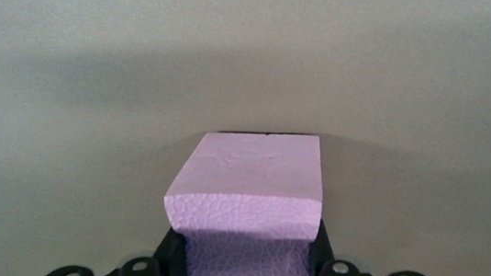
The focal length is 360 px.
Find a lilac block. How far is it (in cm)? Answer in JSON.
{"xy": [243, 200], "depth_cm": 13.2}
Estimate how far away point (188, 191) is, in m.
0.134
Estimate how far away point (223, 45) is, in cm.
17.9
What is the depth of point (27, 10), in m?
0.183
